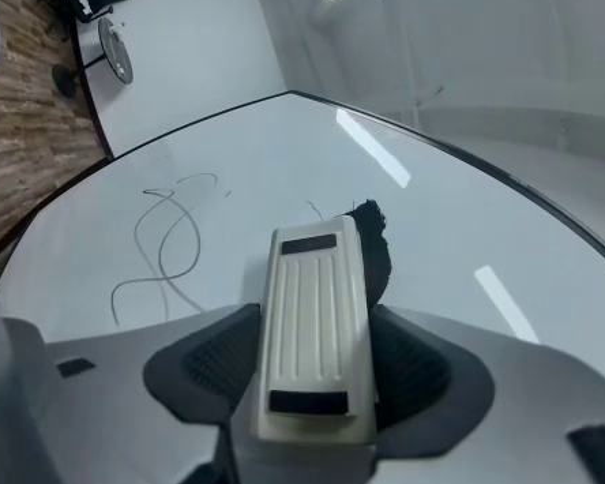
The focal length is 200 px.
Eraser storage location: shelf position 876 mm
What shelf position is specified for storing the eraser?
876 mm
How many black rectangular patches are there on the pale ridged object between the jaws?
Two patches
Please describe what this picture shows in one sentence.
A gripper holds a pale, ridged eraser in front of a whiteboard that bears a looping scribble and a dark filled-in patch.
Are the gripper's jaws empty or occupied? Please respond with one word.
Occupied
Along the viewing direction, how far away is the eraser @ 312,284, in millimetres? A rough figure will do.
~101 millimetres
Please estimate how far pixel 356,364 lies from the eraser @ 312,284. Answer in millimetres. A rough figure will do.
~41 millimetres
